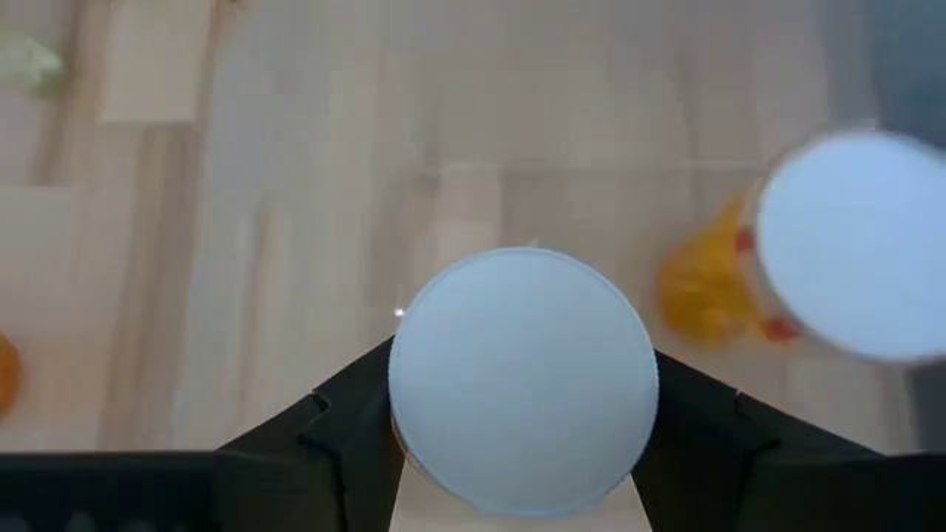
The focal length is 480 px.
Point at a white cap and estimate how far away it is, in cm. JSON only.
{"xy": [852, 200], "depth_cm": 9.0}
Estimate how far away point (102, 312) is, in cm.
17.3
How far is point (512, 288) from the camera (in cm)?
9.7
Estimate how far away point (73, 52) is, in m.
0.192
